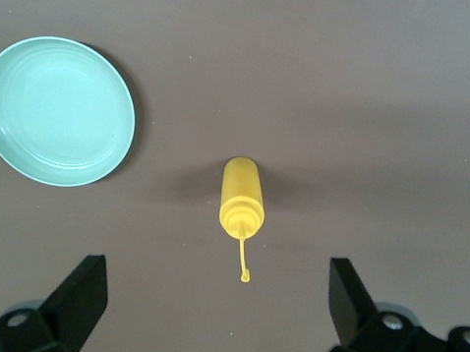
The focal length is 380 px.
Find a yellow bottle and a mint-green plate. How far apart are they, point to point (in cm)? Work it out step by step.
Yellow bottle: pixel (242, 214), depth ≈ 38.7 cm
Mint-green plate: pixel (57, 111), depth ≈ 50.7 cm
Offset in the image plane ≈ 27.2 cm
Depth offset = 50.7 - 38.7 = 12.0 cm
Straight-line distance = √(offset in the image plane² + depth offset²) = √(27.2² + 12.0²) = 29.7 cm
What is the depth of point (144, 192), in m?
0.544
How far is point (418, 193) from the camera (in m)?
0.548
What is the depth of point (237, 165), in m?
0.490
